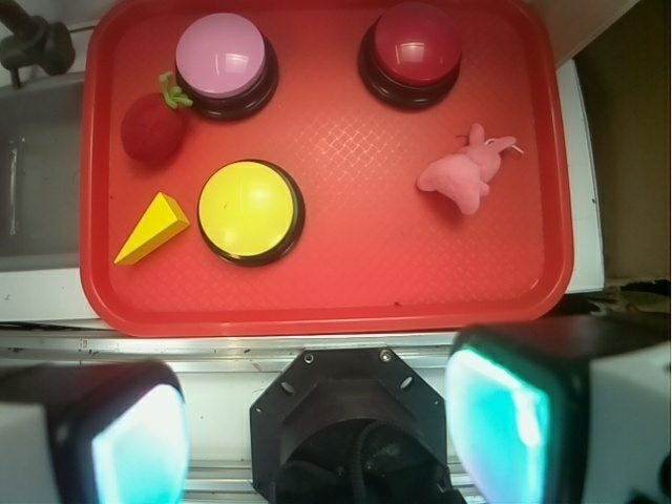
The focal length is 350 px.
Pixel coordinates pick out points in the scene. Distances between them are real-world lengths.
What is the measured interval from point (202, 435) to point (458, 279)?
0.821ft

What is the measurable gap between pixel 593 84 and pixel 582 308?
207 mm

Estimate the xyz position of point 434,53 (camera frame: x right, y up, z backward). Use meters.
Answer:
(0.091, 0.161, -0.265)

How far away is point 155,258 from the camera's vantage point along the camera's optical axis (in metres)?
0.287

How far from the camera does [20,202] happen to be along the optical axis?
0.291 meters

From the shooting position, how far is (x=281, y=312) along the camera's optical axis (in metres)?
0.285

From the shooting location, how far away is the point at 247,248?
262 mm

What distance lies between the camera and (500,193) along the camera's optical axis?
0.295 m

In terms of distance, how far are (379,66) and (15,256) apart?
1.170ft

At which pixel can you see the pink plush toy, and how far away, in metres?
(465,172), 0.256 metres

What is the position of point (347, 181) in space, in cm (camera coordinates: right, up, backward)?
(2.3, 6.4, -29.2)

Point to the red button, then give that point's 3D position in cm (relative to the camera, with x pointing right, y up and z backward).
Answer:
(413,47), at (7.4, 16.5, -26.4)

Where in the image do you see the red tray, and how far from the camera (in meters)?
(336, 305), 0.289 meters

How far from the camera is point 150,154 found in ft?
0.892

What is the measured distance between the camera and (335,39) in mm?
297

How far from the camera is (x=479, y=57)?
29.9cm

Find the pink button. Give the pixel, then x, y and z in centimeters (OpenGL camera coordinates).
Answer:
[221, 58], at (-7.7, 15.6, -26.4)

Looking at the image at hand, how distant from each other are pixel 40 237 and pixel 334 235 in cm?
25.9
